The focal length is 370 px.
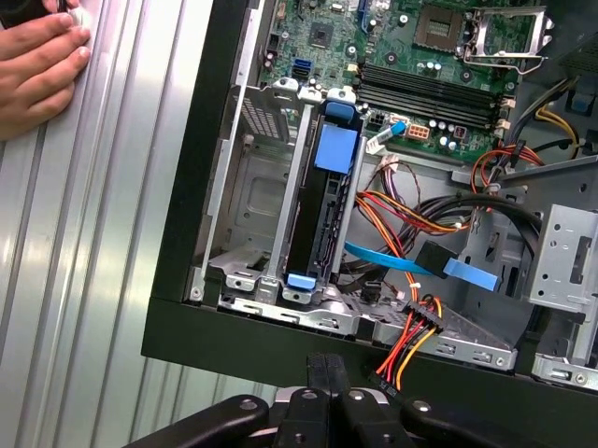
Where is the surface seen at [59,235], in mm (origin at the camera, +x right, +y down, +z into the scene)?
(-252, 7, 385)

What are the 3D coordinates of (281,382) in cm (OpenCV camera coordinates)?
(-1.0, 8.8, 21.2)

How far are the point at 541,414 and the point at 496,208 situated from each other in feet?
0.52

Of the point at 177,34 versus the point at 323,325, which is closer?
the point at 323,325

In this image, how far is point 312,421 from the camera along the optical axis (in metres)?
0.10

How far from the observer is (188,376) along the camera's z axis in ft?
1.28

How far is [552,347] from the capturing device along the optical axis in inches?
9.25

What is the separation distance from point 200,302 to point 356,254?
0.12 metres

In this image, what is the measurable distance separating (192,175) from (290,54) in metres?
0.21

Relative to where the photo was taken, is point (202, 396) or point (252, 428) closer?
point (252, 428)

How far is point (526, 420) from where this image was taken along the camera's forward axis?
8.29 inches

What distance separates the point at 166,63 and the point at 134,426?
0.39m

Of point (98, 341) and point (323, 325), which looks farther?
point (98, 341)

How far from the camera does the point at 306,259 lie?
22.7 cm

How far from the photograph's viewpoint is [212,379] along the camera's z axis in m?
0.39

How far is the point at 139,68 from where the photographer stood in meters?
0.38

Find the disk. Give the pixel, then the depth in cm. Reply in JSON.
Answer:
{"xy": [316, 219], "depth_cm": 22.7}

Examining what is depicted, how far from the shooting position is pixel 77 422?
1.289 feet
